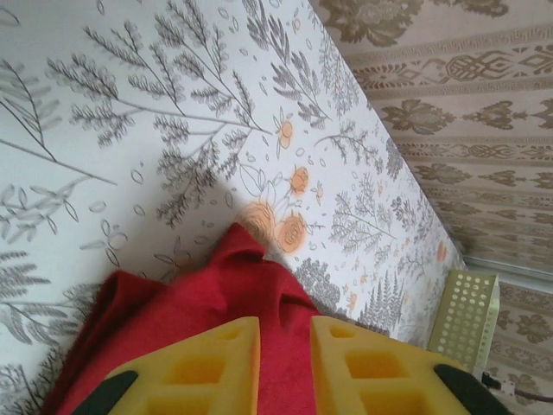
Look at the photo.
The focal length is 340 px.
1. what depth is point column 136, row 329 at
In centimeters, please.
approx. 14.8 centimeters
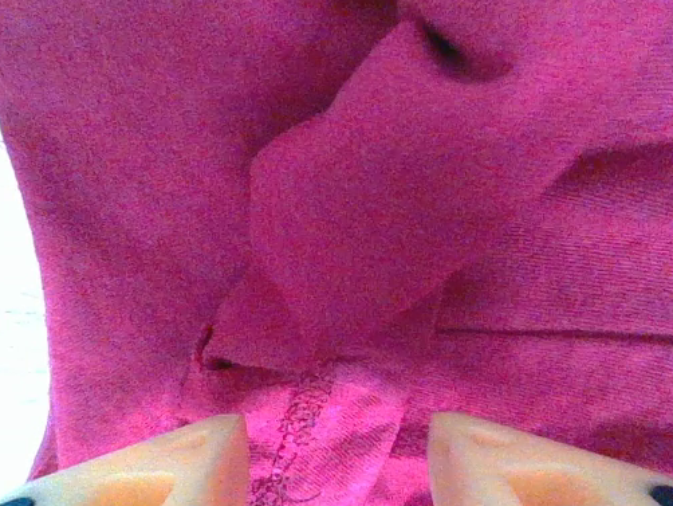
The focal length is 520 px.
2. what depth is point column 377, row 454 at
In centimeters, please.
approx. 11.5 centimeters
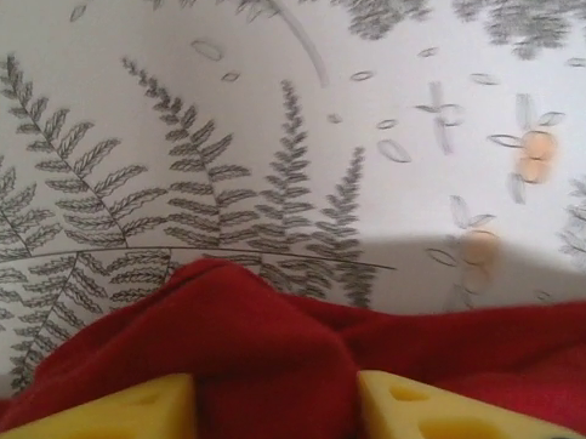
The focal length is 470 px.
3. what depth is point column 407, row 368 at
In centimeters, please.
approx. 13.5 centimeters
